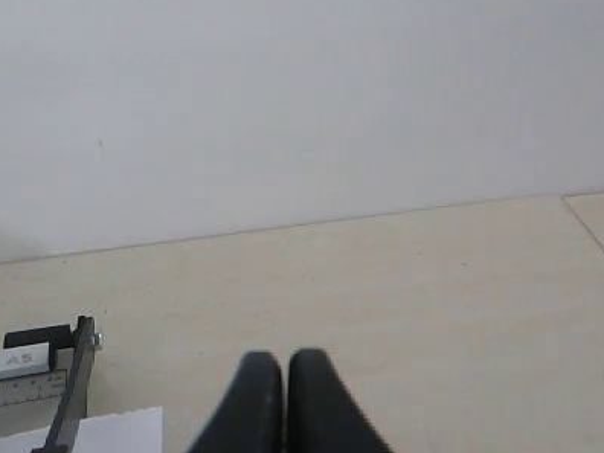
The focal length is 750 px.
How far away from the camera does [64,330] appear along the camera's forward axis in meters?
0.499

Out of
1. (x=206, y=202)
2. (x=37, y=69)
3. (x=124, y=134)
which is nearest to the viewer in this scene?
(x=37, y=69)

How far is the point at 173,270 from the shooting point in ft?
1.971

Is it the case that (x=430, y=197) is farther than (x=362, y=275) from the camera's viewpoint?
Yes

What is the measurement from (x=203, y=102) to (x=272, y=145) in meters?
0.067

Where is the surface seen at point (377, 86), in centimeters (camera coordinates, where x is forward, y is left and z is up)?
(56.7, -5.7, 10.6)

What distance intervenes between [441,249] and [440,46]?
6.43 inches

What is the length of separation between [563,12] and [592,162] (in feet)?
0.511

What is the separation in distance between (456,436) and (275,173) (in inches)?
9.74

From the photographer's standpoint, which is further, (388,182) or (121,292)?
(388,182)

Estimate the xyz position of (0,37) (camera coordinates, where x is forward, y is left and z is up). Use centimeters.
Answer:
(49.2, 19.9, 12.5)

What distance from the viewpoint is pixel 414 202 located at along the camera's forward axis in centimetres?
65.1

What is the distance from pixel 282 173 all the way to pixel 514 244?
0.198 metres

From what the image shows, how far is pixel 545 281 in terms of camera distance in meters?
0.583

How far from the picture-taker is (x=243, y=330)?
0.546 metres

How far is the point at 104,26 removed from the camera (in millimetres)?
499

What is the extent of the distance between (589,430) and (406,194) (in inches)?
9.64

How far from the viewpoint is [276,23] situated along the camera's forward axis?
51.9cm

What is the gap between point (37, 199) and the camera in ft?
1.905

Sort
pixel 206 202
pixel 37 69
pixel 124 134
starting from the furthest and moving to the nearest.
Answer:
pixel 206 202
pixel 124 134
pixel 37 69

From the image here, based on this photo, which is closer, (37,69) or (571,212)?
(37,69)

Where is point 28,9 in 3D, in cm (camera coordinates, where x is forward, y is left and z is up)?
(48.3, 17.8, 14.1)

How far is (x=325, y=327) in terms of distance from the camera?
0.547 metres
